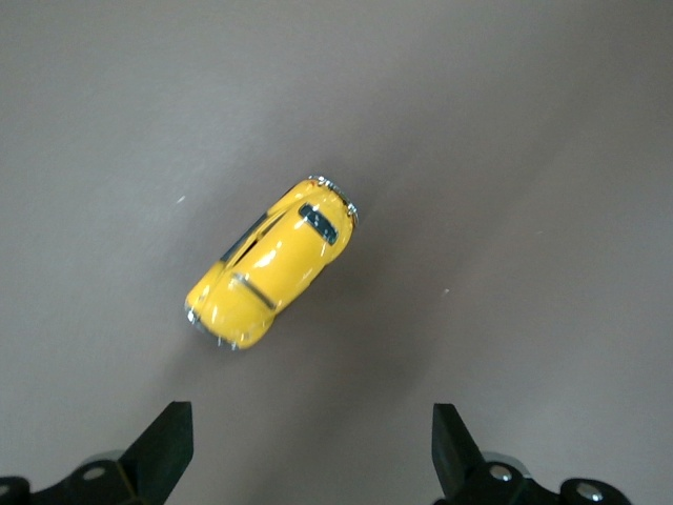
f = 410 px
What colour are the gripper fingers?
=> The gripper fingers are black.
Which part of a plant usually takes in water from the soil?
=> The roots
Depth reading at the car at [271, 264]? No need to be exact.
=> 21 cm
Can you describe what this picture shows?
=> A small toy car rests on a plain grey surface, seen from above. Two dark gripper fingers reach in from the bottom corners. Soft shadows and a few tiny pale specks are visible on the surface.
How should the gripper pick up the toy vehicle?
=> Grip it gently across its sides.
